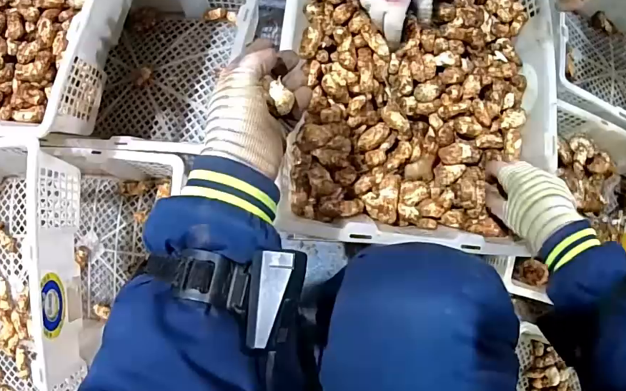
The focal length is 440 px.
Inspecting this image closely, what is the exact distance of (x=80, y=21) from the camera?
1.651 ft

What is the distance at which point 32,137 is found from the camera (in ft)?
1.600

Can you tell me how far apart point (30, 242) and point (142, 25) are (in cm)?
52.4

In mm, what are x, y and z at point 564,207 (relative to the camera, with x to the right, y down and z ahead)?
(278, 2, 430)

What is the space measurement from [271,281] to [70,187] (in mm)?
484

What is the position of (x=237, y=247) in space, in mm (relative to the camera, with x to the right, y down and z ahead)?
(-51, 34, 290)

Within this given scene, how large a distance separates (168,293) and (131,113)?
2.116 feet

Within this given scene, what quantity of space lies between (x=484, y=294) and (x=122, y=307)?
0.271 metres

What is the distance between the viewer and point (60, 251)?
57.9 centimetres

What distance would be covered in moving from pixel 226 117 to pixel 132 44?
65.1cm

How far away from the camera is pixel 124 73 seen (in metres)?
0.830

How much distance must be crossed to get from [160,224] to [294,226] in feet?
0.749

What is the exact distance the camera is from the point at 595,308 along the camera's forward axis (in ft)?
1.087

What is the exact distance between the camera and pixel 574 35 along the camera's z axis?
2.780ft

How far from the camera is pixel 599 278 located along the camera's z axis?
344 mm

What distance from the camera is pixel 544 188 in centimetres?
43.7

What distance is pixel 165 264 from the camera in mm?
292

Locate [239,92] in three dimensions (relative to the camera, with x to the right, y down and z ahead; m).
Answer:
(-0.055, -0.080, 0.327)
